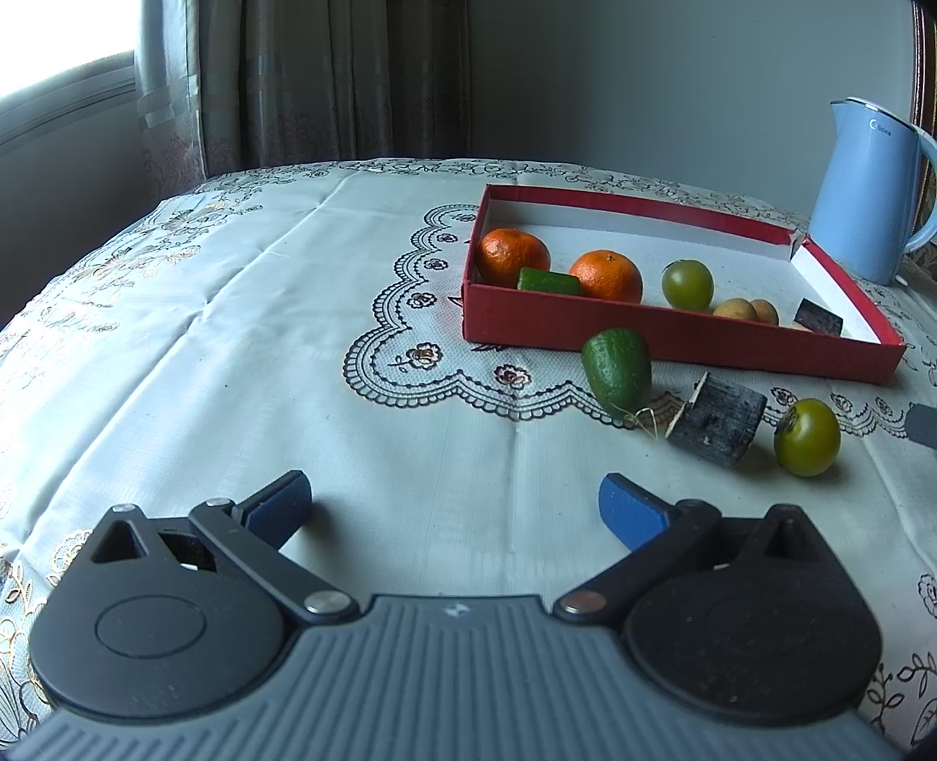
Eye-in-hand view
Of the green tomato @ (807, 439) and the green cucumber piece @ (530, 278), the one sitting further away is the green cucumber piece.
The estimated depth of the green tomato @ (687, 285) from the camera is 9.3 inches.
